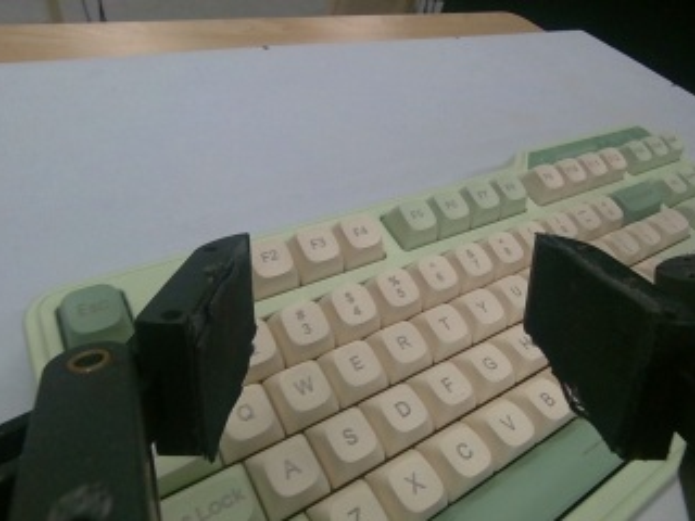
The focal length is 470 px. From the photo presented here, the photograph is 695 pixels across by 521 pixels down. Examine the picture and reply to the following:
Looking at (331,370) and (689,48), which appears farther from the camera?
(689,48)

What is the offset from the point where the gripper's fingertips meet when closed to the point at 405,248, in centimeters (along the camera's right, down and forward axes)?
(1.4, -1.1, 7.8)

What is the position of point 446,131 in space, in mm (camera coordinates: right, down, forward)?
(68, -89, 324)

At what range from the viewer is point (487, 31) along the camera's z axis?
52.3cm

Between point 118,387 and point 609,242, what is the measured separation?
219mm

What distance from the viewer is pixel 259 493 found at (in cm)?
11.6

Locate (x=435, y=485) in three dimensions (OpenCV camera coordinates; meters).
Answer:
(0.024, 0.060, 0.126)

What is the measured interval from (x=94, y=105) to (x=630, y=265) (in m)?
0.30

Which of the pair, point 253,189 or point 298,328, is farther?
point 253,189

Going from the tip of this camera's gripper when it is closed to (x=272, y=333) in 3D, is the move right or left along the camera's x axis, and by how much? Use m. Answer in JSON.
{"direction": "left", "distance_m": 0.033}

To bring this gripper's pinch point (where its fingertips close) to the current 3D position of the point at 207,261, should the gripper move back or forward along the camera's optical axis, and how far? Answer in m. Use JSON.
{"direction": "back", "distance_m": 0.026}

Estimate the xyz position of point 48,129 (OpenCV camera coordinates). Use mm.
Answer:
(-158, -70, 245)

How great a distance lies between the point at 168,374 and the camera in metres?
0.07

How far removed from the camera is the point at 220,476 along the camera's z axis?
11.8 cm

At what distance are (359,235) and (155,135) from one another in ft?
0.49

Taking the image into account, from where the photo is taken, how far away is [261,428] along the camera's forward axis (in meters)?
0.13

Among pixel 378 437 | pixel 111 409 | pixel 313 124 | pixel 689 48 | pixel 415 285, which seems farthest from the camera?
pixel 689 48

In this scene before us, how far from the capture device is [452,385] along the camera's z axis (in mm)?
149

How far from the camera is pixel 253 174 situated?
25.2 centimetres

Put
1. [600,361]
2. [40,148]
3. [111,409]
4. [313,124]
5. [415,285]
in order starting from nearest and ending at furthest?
[111,409]
[600,361]
[415,285]
[40,148]
[313,124]

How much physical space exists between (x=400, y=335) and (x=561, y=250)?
0.243ft

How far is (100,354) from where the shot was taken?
68mm

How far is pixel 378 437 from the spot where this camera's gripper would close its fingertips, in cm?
5.0

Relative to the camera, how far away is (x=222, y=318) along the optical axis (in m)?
0.08

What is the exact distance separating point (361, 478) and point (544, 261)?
3.02 inches

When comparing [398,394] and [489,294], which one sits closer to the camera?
[398,394]

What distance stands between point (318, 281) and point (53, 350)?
8.4 cm
